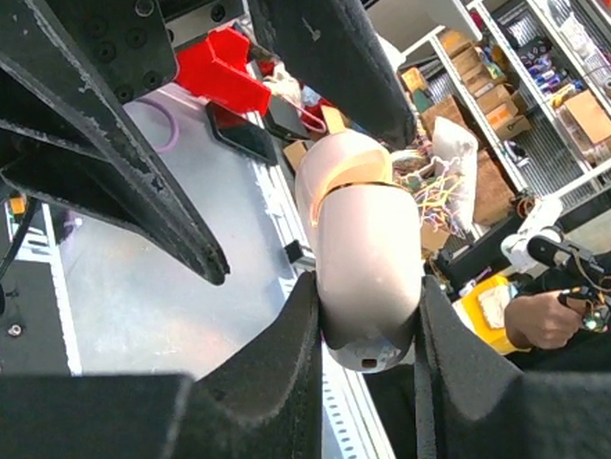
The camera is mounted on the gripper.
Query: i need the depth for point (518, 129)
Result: 3.880 metres
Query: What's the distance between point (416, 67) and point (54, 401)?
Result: 4.446 metres
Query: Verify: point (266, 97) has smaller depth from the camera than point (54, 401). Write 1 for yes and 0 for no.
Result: 0
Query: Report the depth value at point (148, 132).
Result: 0.787 metres
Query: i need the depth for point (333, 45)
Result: 0.157 metres
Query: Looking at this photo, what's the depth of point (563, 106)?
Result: 3.535 metres
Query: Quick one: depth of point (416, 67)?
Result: 4.238 metres
